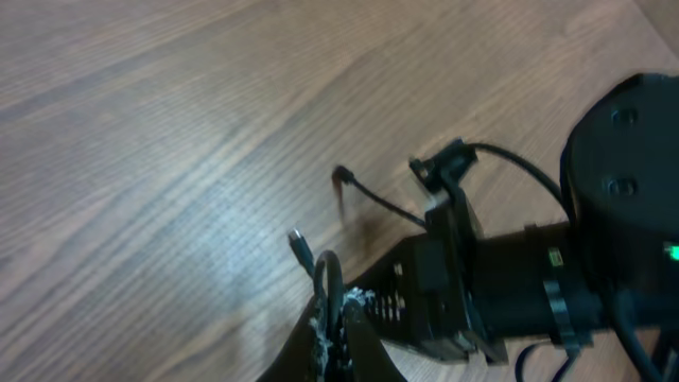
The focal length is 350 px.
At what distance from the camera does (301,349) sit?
0.06 m

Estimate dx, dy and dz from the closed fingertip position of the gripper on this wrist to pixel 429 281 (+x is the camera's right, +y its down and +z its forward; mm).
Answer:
(44, 10, 71)

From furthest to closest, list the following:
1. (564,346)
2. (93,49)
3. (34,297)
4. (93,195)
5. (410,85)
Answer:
1. (410,85)
2. (93,49)
3. (93,195)
4. (34,297)
5. (564,346)

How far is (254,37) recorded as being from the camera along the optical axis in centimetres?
32.8

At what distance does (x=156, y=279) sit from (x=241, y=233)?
0.07 metres

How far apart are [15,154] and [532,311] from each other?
0.34m

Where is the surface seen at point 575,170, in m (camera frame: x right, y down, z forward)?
(0.078, -0.007, 0.114)

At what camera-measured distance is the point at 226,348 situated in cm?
25.2

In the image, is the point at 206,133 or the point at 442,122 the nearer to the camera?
the point at 206,133

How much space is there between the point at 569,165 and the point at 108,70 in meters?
0.32

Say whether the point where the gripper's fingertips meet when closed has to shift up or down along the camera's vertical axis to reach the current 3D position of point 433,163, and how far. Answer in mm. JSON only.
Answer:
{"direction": "up", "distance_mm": 52}

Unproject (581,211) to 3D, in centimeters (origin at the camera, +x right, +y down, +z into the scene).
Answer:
(8.8, 0.7, 12.5)

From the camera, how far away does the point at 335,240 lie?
30.5 centimetres

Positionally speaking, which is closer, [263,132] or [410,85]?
[263,132]

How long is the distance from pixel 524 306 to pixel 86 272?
27.1 cm

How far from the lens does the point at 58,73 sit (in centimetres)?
25.8

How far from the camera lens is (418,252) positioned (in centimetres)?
17.8

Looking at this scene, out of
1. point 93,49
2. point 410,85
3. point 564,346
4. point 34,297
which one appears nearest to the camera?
point 564,346

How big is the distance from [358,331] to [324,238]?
0.23 metres

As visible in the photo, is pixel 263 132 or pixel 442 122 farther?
pixel 442 122

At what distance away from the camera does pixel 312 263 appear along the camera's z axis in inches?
11.34

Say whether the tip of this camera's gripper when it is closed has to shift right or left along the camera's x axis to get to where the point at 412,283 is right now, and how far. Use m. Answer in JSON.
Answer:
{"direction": "right", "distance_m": 0.039}

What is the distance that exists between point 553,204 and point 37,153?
50.8 cm

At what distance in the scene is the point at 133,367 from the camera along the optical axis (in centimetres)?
22.9

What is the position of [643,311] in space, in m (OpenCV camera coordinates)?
(0.132, 0.052, 0.149)

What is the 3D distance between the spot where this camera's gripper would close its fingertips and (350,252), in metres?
0.21

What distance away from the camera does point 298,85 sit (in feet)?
1.09
